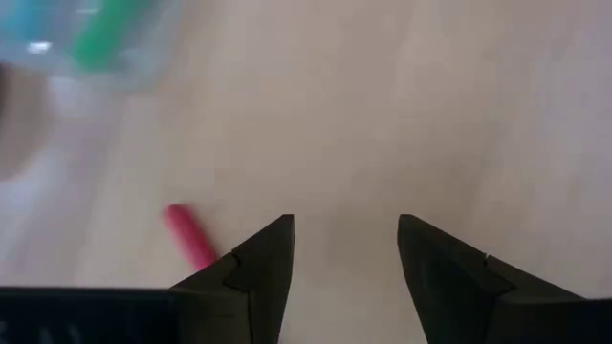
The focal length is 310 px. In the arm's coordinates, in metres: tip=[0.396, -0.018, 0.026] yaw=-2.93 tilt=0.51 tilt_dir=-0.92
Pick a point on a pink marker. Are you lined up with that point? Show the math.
Pink marker: at (189, 237)
Where the gripper would land: (348, 224)
Error right in the image ≈ -0.080 m
Error up in the image ≈ -0.007 m
Image right, in the arm's axes = (cos(yaw), sin(yaw)) = (cos(-2.93), sin(-2.93)) = (-0.978, -0.210)
Image up, in the arm's axes = (-sin(yaw), cos(yaw)) = (0.210, -0.978)
Move = error right × image right + error up × image up = -0.080 × (-0.978, -0.210) + (-0.007) × (0.210, -0.978) = (0.077, 0.024) m
Goal = tip + move = (0.396, -0.018) + (0.077, 0.024) = (0.473, 0.006) m
Length of the move = √(0.077² + 0.024²) = 0.081 m
Lined up (within 0.02 m)? 0.081 ≥ 0.02, so no
